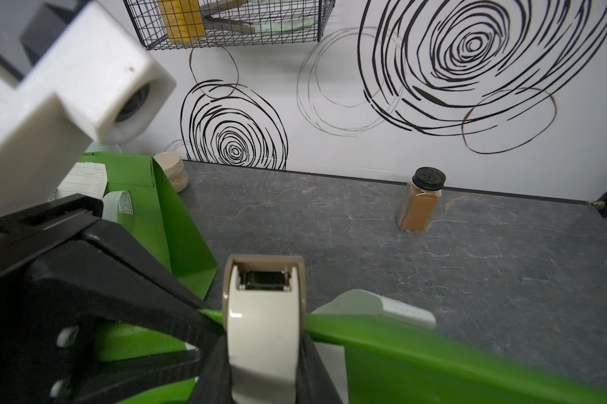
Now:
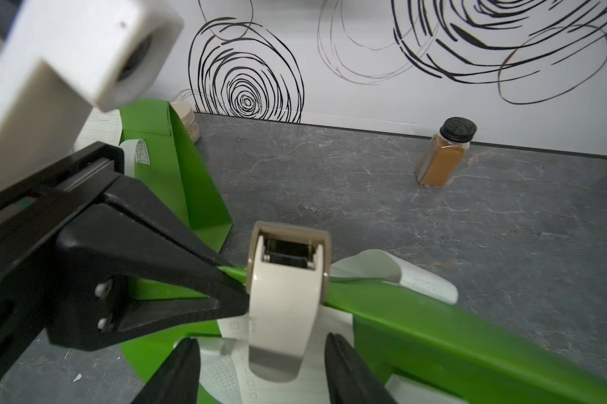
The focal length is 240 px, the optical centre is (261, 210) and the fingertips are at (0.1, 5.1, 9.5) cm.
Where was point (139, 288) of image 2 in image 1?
[106, 345]
